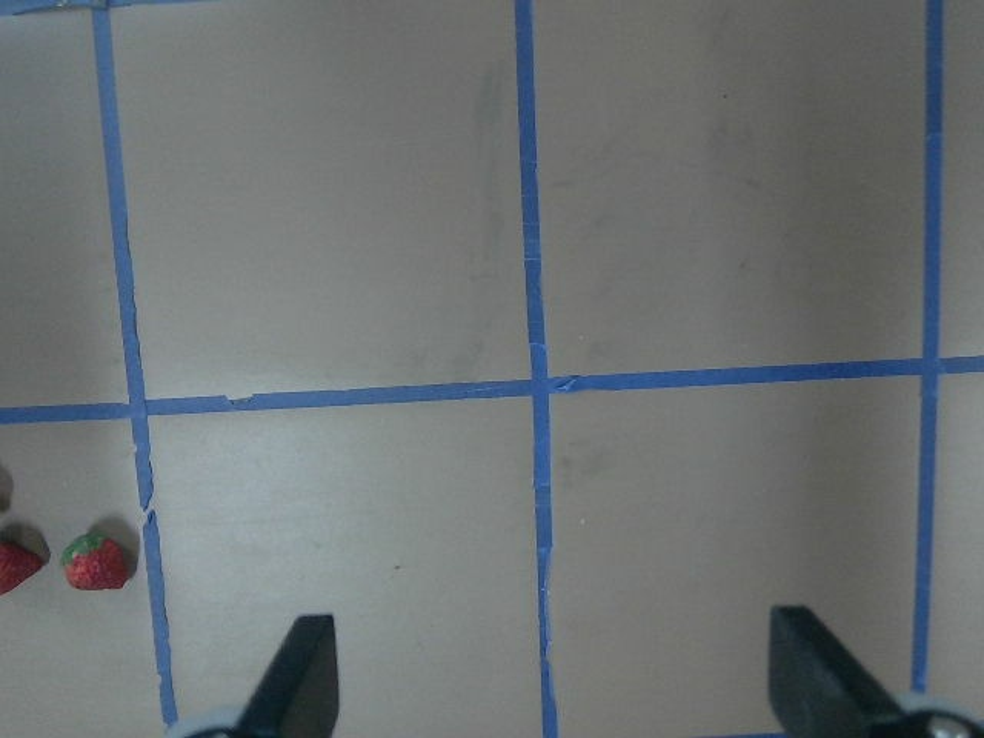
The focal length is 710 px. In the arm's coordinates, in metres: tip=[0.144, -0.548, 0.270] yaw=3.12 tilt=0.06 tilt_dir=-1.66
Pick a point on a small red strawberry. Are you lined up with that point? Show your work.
Small red strawberry: pixel (94, 560)
Where the gripper would land: (517, 444)
Gap right in the image ≈ -0.252 m
Gap up in the image ≈ -0.061 m
Image right, in the arm's axes = (cos(yaw), sin(yaw)) = (cos(3.12), sin(3.12)) = (-1.000, 0.022)
Image up, in the arm's axes = (-sin(yaw), cos(yaw)) = (-0.022, -1.000)
Move = gap right × image right + gap up × image up = -0.252 × (-1.000, 0.022) + (-0.061) × (-0.022, -1.000) = (0.253, 0.055) m
New position = tip + move = (0.144, -0.548) + (0.253, 0.055) = (0.397, -0.493) m
Length of the move = √(0.253² + 0.055²) = 0.259 m
Lined up (within 0.02 m)? 0.259 ≥ 0.02, so no
